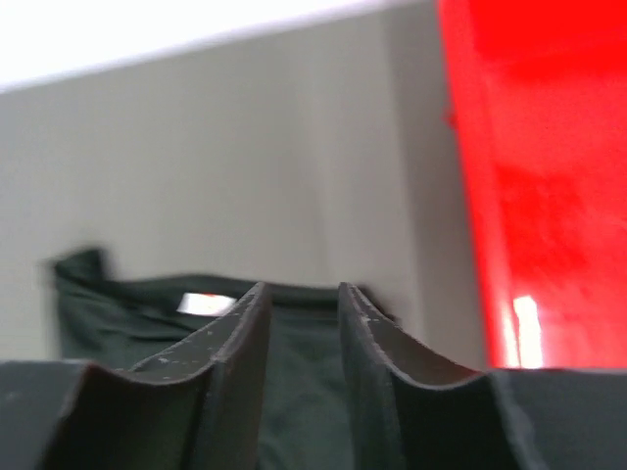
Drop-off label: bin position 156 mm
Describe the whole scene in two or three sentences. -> A dark cloth item, possibly a garment, lies on a plain grey surface below a pair of black gripper fingers. A glossy red object fills the upper right side, and a bright white area crosses the top left corner. Much of the view is slightly blurry.
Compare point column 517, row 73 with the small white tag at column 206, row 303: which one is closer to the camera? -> Point column 517, row 73
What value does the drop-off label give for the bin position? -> The drop-off label gives a bin position of 156 mm.
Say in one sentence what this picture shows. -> Two black gripper fingers are positioned over a dark piece of fabric on a grey surface, with a shiny red object off to the right.
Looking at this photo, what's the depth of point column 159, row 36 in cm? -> Roughly 27 centimeters
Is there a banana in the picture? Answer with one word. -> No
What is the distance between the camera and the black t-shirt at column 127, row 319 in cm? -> Roughly 28 centimeters
